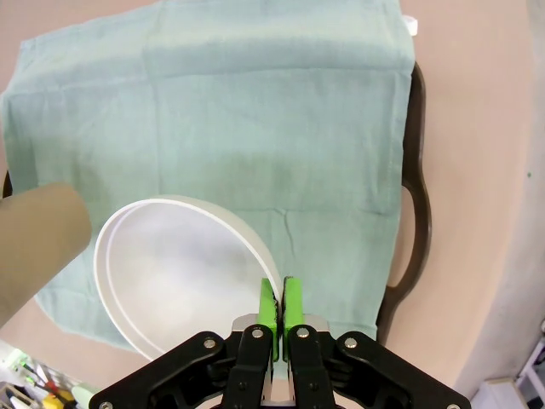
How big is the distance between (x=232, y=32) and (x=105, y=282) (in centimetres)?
19.1

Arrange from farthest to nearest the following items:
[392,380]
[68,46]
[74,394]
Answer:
1. [74,394]
2. [68,46]
3. [392,380]

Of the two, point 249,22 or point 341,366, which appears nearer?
point 341,366

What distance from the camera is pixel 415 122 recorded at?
7.78 inches

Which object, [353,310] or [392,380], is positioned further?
[353,310]

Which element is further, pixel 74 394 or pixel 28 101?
pixel 74 394

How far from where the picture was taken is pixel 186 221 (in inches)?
6.43

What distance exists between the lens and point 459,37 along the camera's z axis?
190mm

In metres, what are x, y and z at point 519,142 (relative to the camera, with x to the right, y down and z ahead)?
(0.217, -0.060, 0.206)

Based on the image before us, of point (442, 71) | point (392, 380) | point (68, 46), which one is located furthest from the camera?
point (68, 46)

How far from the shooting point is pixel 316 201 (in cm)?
23.9

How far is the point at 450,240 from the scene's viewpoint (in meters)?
0.242

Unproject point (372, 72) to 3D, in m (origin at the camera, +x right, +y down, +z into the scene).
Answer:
(0.070, -0.097, 0.194)

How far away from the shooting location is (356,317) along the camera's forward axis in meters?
0.261

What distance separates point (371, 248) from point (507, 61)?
0.206 meters

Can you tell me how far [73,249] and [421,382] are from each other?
0.788 feet

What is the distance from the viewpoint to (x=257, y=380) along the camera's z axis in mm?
85

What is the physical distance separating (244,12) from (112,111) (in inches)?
5.41

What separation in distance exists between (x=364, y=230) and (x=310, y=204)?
1.90 inches

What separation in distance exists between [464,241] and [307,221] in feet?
0.478

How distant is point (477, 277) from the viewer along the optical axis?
24.9cm

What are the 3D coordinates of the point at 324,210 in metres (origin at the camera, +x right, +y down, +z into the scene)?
(0.040, 0.000, 0.240)

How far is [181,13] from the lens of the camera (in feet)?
0.685
